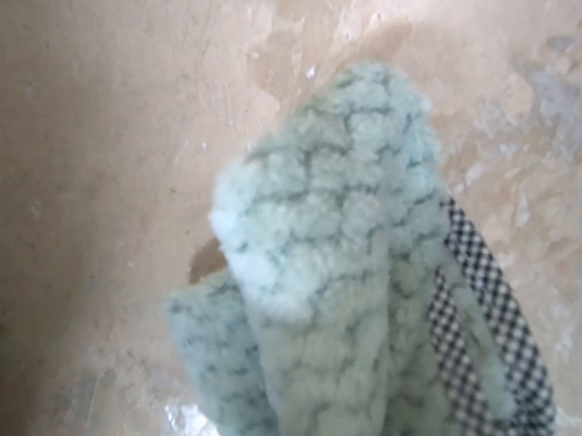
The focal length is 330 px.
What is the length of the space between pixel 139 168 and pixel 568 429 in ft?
0.473

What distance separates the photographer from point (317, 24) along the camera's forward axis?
0.313 feet

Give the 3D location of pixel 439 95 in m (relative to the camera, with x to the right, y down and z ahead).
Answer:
(0.043, -0.033, 0.090)

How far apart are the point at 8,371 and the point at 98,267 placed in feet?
0.139

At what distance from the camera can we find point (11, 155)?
0.112 meters

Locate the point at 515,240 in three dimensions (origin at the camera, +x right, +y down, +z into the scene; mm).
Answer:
(64, 6, 87)

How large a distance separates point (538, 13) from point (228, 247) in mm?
103

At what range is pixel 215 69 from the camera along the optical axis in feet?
0.330

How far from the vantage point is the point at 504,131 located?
8.7cm

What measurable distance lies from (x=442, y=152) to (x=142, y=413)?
4.53 inches

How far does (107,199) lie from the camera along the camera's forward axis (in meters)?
0.107

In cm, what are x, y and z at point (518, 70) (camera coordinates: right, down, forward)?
(6.5, -3.9, 8.6)

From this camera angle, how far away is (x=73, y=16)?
10.8cm

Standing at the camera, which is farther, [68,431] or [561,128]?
[68,431]

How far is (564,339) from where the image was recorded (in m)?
0.085

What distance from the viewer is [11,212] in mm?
112

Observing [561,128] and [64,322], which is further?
[64,322]

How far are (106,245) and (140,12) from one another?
0.066m

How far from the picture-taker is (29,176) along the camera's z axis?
0.363 feet

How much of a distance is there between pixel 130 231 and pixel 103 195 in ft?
0.043

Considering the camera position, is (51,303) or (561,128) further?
(51,303)
